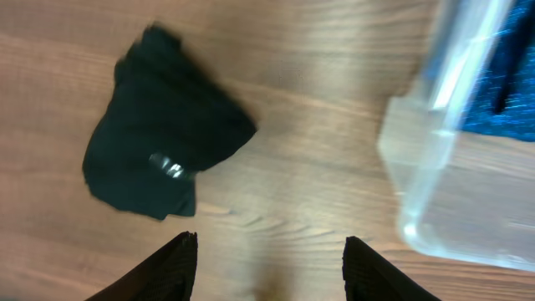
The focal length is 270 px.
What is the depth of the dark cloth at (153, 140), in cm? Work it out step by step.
Physical span ≈ 18.7 cm
Edge pixels: (107, 202), (203, 74)
Span in pixels = √((203 - 107)² + (202 - 74)²) = 160 px
Distance = focal length · physical span / span in pixels = 270 · 18.7 / 160 = 31.6 cm
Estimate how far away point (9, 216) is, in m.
0.39
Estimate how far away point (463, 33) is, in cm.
25.1
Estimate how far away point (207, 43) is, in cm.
27.7
